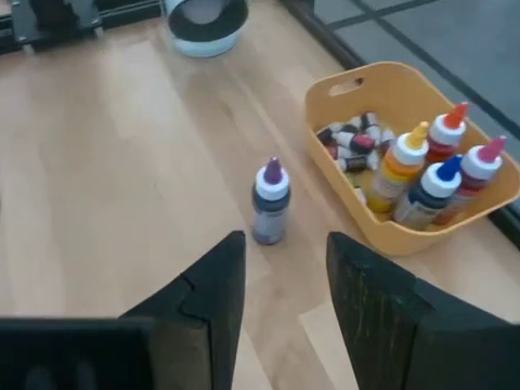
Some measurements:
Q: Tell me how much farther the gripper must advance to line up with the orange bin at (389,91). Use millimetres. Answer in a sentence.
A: Counting only the direction the gripper points, the orange bin at (389,91) is ahead of the jaw tips by 349mm.
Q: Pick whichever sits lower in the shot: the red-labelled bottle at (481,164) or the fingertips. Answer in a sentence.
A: In the shot, the fingertips appear lower than the red-labelled bottle at (481,164).
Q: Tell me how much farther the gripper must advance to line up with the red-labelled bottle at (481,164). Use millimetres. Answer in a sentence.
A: Counting only the direction the gripper points, the red-labelled bottle at (481,164) is ahead of the jaw tips by 198mm.
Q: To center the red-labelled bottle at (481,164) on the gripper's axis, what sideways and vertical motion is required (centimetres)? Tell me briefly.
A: Shift 18.8cm right and 2.7cm down.
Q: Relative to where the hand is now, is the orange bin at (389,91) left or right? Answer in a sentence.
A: The side of the gripper that the orange bin at (389,91) is on is the right.
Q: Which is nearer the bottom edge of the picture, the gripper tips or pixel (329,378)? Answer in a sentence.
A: Pixel (329,378) is closer to the bottom edge than the gripper tips.
